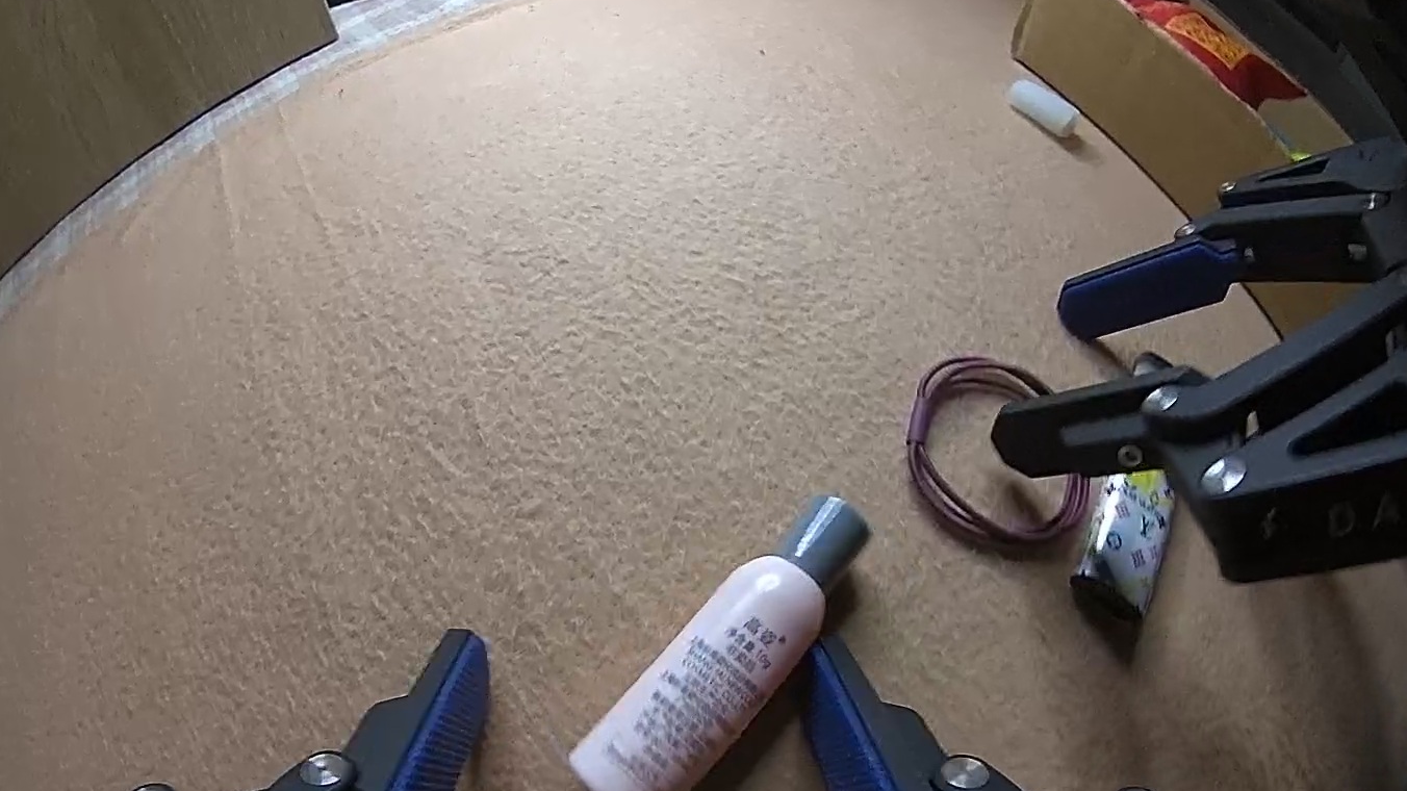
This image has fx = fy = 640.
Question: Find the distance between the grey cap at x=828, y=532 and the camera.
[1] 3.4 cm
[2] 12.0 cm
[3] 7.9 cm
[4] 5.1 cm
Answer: [2] 12.0 cm

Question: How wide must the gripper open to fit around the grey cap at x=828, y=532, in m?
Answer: 0.013 m

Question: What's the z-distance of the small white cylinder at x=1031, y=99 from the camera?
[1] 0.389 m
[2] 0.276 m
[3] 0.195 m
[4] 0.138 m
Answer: [3] 0.195 m

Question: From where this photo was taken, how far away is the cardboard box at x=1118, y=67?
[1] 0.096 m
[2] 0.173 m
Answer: [2] 0.173 m

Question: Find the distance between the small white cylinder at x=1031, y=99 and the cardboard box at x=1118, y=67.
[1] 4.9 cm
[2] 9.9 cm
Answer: [1] 4.9 cm

